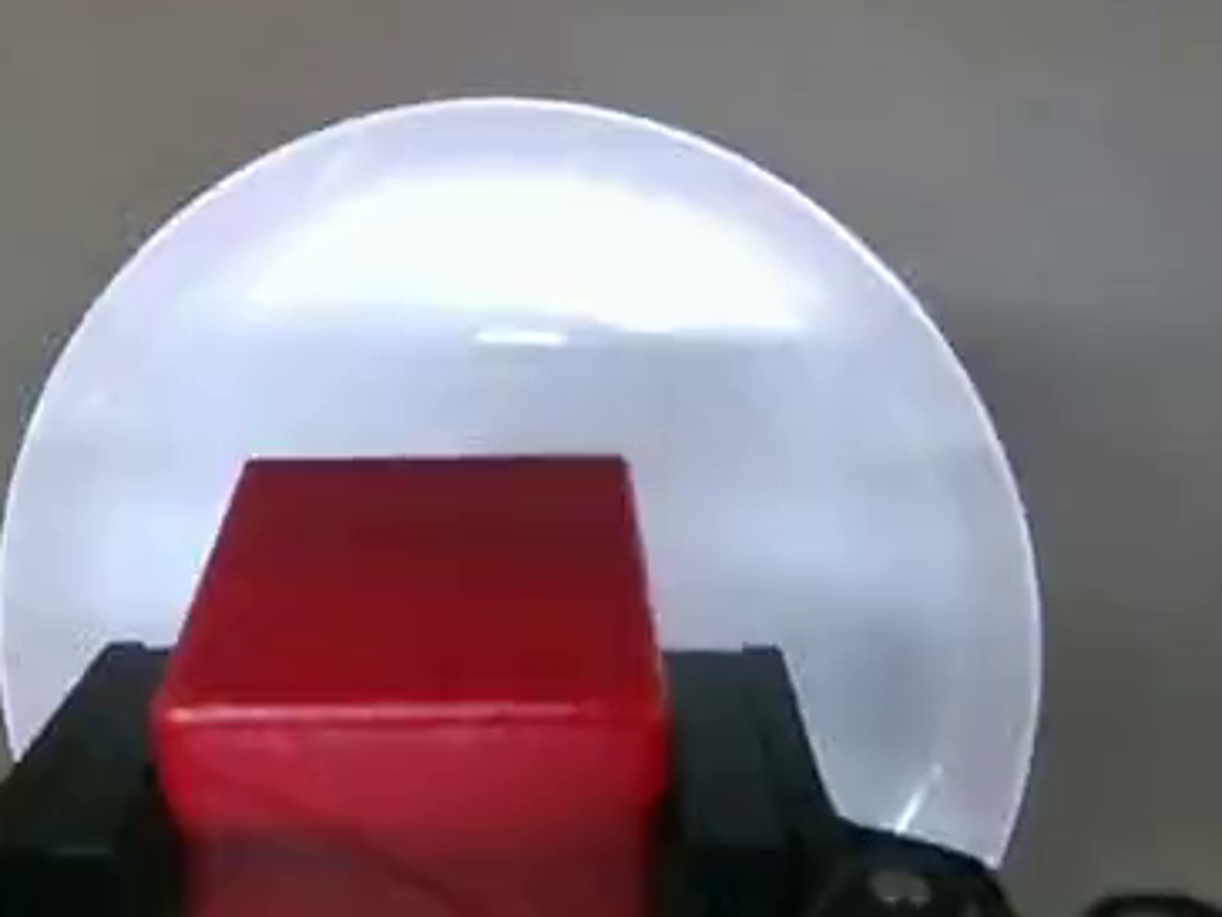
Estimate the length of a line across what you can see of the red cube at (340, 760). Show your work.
Actual size ~ 4.6 cm
Edges: (156, 760), (669, 760)
Size in the image = 669 - 156 = 513 px
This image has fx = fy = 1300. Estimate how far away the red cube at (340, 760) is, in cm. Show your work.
Depth = focal length * actual size / size in the image = 1300 * 4.6 / 513 = 11.7 cm
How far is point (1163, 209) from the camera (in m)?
0.227
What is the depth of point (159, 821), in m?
0.117
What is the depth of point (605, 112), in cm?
22.6
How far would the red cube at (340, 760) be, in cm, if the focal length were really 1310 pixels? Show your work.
Depth = focal length * actual size / size in the image = 1310 * 4.6 / 513 = 11.7 cm
